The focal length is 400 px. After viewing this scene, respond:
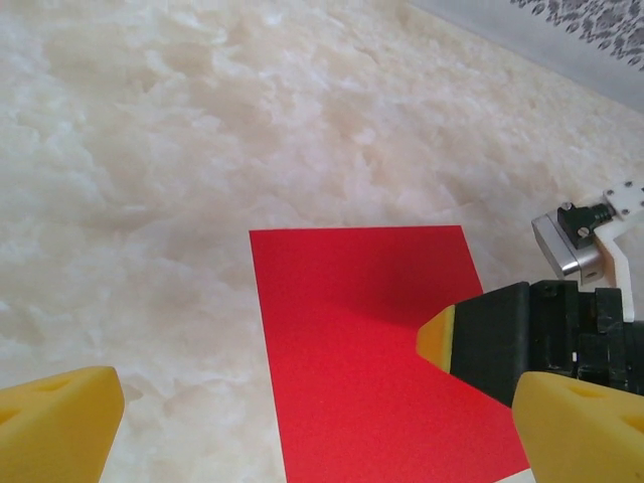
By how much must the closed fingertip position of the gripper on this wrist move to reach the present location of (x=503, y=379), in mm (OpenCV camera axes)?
(85, 27, 85)

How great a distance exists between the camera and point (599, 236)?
217 mm

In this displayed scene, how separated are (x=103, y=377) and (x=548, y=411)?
0.096 meters

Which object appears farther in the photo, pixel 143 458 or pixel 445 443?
pixel 445 443

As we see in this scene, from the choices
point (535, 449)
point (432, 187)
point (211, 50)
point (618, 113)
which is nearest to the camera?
point (535, 449)

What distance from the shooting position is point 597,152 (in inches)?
19.27

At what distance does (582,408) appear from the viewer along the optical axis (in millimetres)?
72

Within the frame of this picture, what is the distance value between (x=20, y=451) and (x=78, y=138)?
23.2 centimetres

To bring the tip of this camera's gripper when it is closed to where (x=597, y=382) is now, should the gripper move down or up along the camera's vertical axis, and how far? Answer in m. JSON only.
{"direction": "down", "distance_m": 0.027}

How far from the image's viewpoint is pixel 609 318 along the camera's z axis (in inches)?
6.90

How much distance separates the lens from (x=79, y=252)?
222 mm

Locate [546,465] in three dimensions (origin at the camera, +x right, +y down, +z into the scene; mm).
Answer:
(49, 46, 82)

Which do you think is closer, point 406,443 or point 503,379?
point 503,379

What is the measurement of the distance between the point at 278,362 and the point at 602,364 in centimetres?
16.5

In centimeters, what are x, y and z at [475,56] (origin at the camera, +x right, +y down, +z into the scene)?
(19.0, -22.3, 46.5)

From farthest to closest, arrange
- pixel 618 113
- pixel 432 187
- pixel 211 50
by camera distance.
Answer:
1. pixel 618 113
2. pixel 432 187
3. pixel 211 50

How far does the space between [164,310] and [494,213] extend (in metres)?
0.299

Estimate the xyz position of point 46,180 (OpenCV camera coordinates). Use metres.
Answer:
(-0.158, -0.038, 0.230)

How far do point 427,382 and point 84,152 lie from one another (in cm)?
27.2

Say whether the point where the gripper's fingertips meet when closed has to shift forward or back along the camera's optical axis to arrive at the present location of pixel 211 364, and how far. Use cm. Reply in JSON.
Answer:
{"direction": "forward", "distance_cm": 13.2}

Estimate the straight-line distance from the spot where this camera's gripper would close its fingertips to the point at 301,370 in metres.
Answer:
0.157

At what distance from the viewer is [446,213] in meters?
0.345

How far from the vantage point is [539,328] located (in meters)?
0.185

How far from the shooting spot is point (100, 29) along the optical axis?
0.283 metres

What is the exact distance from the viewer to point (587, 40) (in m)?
0.517

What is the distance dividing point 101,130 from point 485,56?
43.6 centimetres

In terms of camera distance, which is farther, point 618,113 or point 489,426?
point 618,113
